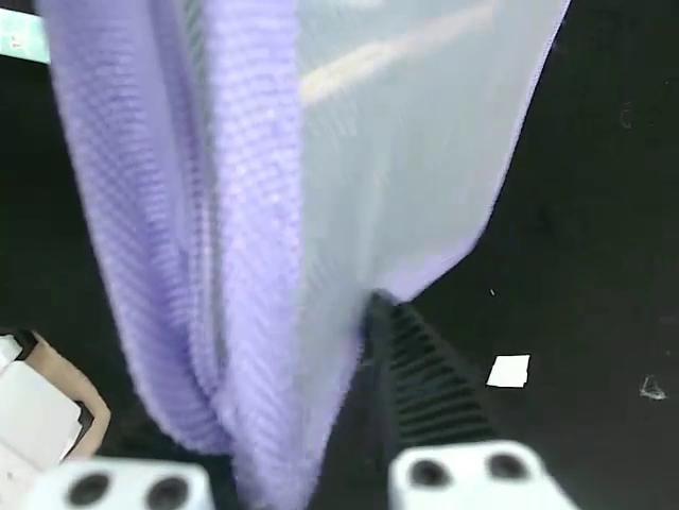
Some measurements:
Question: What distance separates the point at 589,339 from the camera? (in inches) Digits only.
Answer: 11.8

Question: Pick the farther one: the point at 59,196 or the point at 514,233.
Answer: point at 514,233

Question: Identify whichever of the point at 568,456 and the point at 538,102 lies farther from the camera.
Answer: point at 568,456

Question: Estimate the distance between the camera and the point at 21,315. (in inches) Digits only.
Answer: 9.5

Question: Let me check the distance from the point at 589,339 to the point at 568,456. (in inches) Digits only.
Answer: 3.4

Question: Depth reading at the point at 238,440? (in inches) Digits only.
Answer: 3.6

